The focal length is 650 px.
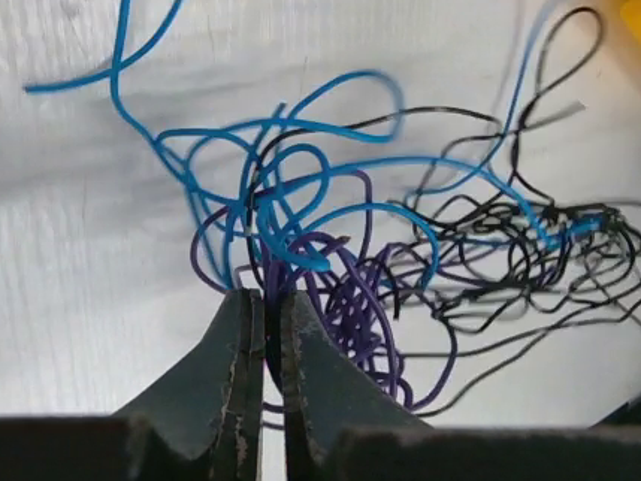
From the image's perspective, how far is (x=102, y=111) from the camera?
0.570ft

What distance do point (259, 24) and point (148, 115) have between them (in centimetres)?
4.4

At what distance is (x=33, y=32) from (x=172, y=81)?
0.133 ft

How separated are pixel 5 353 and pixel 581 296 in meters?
0.326

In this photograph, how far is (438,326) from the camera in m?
0.313

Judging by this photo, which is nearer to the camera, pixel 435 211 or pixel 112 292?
pixel 112 292

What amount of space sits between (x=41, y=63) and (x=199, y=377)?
0.356ft

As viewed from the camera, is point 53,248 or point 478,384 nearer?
point 53,248

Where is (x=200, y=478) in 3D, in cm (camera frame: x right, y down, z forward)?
(-0.8, 1.6, 4.4)

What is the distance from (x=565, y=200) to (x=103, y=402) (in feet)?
0.825

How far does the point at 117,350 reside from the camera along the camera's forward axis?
204mm

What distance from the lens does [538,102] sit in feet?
0.979

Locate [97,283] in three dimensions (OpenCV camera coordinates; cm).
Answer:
(-6.7, 1.3, 19.2)

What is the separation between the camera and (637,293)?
44.7 cm

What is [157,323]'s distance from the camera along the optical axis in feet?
0.690

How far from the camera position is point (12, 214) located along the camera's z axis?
16.8cm

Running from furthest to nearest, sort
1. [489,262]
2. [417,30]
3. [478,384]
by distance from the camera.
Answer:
[478,384] > [489,262] > [417,30]

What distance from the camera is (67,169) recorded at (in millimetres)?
173

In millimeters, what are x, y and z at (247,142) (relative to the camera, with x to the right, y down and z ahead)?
(-24, -32, 207)

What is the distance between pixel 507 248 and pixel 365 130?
0.402 ft

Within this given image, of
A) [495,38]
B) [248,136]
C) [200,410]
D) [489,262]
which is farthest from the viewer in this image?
[489,262]

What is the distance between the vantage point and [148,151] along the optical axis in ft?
0.613

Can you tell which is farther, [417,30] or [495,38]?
[495,38]
